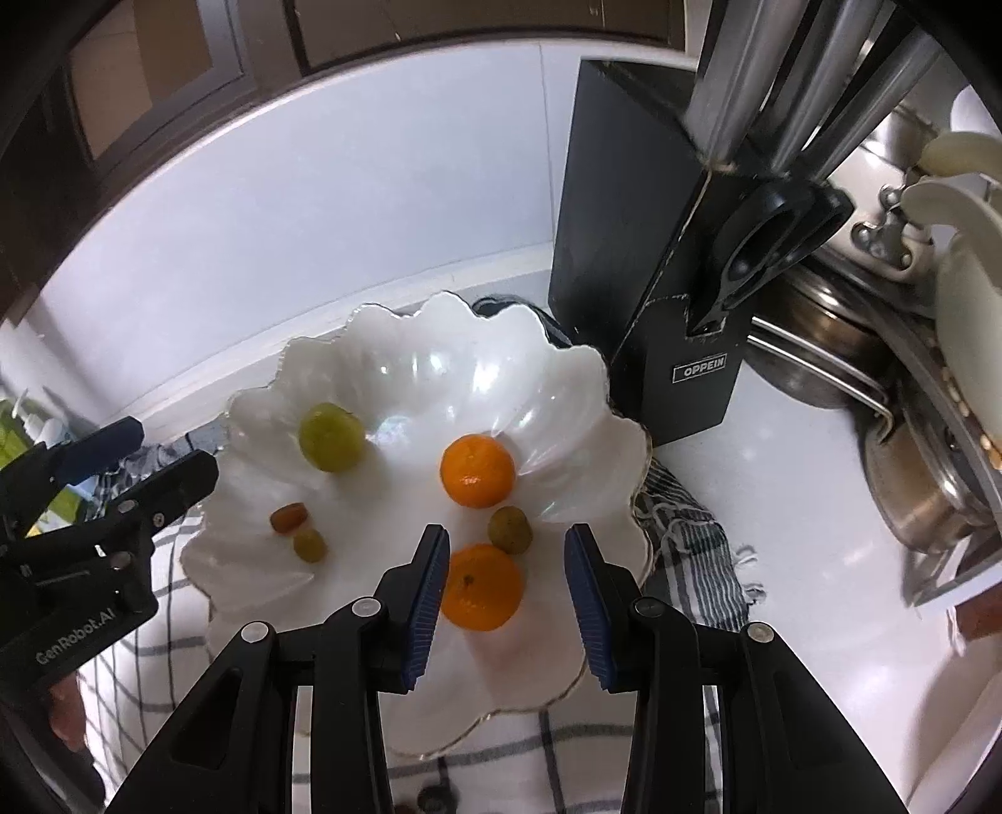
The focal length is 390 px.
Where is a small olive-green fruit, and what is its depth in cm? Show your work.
Position in the image: (509, 530)
Edges: (490, 517), (531, 542)
Size in the image = √((531 - 490)² + (542 - 517)²) = 48 px
Physical size ≈ 2.7 cm
Distance = focal length × physical size / size in the image = 390 × 2.7 / 48 = 21.9 cm
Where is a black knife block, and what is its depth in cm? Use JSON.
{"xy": [638, 250], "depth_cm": 15.2}
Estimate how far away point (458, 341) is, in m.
0.27
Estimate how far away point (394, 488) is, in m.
0.25
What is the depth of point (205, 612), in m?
0.21
